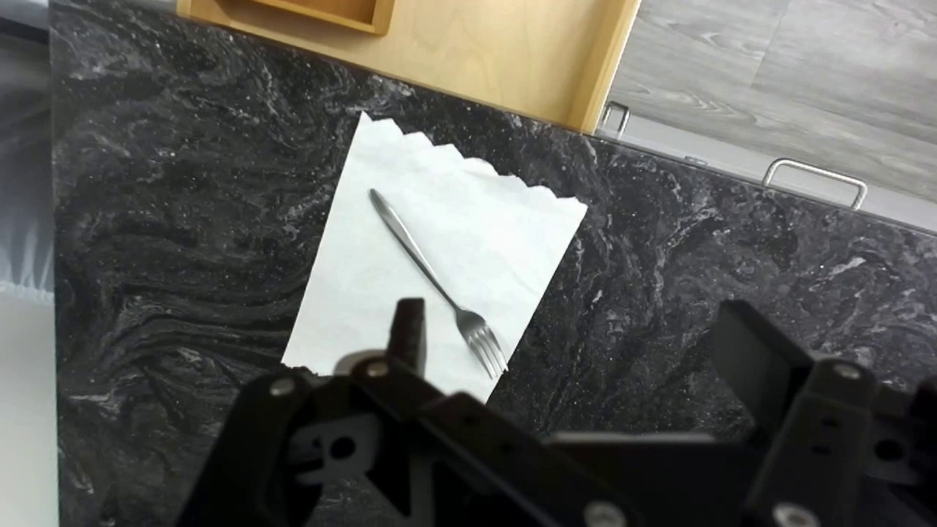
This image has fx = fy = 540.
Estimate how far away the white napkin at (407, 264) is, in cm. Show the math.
True span ≈ 19.5 cm
Edge pixels: (323, 237), (535, 307)
Apparent span = √((535 - 323)² + (307 - 237)²) = 223 px
Distance = focal length · true span / apparent span = 540 · 19.5 / 223 = 47.2 cm
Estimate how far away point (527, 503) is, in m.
0.07
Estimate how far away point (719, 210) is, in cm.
44.4
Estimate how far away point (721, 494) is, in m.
0.08
